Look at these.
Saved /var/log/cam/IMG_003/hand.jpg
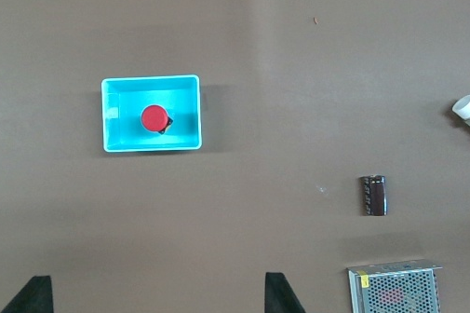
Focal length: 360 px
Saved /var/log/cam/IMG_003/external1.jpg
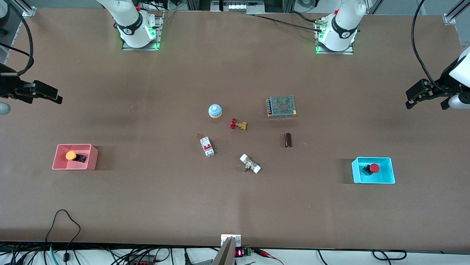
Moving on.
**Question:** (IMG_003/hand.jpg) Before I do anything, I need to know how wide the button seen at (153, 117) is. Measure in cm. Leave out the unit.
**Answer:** 4.2

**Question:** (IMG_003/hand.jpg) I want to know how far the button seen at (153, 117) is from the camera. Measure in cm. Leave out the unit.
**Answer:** 51.5

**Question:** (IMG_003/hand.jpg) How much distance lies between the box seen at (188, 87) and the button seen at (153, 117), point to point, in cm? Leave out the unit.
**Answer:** 9.5

